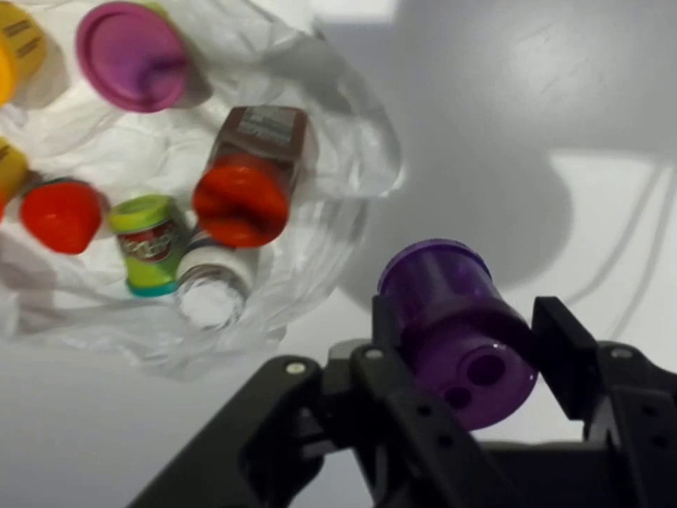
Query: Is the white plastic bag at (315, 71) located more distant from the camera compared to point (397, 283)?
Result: Yes.
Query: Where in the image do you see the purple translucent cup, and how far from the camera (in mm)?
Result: (438, 283), 163 millimeters
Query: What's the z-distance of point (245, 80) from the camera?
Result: Around 279 millimeters.
